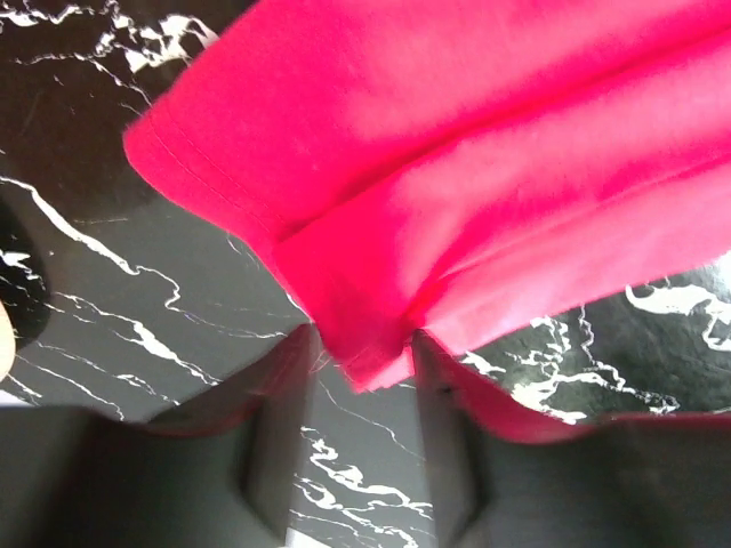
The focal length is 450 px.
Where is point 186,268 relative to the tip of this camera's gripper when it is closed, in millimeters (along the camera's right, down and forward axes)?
(-75, -23, 41)

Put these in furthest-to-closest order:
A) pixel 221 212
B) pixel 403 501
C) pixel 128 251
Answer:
pixel 403 501 → pixel 128 251 → pixel 221 212

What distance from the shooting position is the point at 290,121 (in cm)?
12.7

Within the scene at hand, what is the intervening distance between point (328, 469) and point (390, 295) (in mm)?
199

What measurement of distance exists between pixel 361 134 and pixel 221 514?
0.102 meters

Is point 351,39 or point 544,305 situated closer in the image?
point 351,39

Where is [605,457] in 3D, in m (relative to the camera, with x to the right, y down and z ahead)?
(0.019, 0.014, 0.035)

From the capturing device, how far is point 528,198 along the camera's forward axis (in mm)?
132

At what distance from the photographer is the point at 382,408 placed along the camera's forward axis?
24.6 centimetres

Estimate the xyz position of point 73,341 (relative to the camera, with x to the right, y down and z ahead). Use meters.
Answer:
(-0.150, 0.033, 0.226)

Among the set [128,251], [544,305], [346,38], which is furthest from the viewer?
[128,251]

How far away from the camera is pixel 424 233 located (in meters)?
0.134

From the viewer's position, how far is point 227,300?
0.659ft

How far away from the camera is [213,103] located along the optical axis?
123mm

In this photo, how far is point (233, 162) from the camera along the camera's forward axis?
13.2 centimetres

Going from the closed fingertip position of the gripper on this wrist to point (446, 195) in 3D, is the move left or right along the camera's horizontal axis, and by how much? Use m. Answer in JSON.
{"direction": "right", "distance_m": 0.025}

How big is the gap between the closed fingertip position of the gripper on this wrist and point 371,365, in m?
0.012

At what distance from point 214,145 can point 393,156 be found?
52mm

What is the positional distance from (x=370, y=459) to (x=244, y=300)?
0.145 m

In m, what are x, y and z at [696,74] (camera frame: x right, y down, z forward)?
(0.087, -0.054, 0.117)

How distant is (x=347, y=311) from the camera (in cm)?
14.3

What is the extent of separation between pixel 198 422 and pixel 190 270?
135mm

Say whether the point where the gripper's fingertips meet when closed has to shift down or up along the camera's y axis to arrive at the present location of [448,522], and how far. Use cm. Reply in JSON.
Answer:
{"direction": "down", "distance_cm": 2.6}

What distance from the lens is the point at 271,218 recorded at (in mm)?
143

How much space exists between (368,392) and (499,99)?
16.3 centimetres

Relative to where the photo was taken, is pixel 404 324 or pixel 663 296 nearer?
pixel 404 324

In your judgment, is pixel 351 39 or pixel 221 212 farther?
pixel 221 212
